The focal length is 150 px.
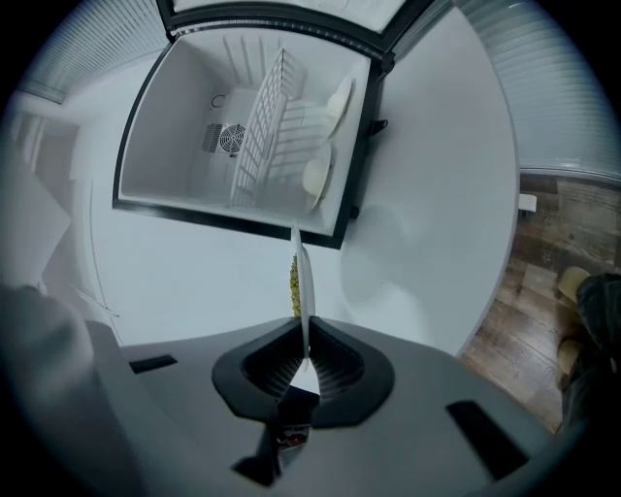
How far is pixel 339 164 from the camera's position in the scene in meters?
0.235

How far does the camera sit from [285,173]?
39.0 cm

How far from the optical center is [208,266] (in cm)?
58.3

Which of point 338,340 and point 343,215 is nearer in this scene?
point 338,340

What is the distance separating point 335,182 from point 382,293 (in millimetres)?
196

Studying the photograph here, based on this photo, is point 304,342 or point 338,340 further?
point 304,342

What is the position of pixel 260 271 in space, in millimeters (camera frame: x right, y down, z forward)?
(-227, 111, 633)

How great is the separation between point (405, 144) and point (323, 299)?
0.363 meters

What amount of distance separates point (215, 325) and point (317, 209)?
2.737ft

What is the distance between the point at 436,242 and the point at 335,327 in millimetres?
131

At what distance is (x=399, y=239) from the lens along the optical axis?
17.2 cm

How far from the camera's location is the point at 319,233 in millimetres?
237

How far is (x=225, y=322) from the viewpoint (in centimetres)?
67.5

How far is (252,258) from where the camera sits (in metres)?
0.611

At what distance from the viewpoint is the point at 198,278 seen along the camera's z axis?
0.588m

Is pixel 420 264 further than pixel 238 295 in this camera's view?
No

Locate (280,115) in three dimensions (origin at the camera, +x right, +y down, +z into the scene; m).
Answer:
(-0.087, -0.379, 0.337)
